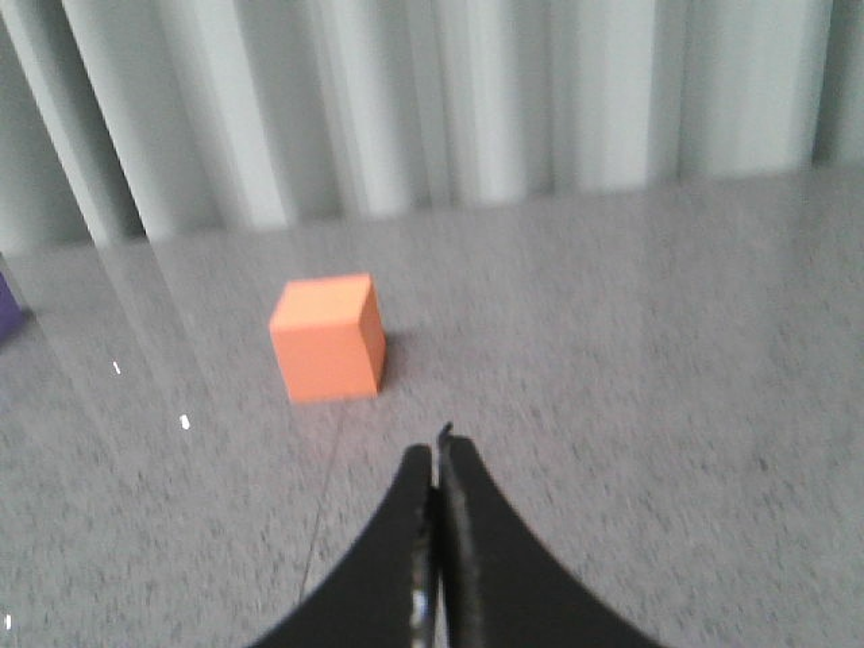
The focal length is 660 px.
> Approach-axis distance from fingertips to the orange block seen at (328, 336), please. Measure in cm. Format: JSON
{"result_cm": 29.2}
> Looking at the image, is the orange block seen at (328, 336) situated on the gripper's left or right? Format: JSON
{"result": "left"}
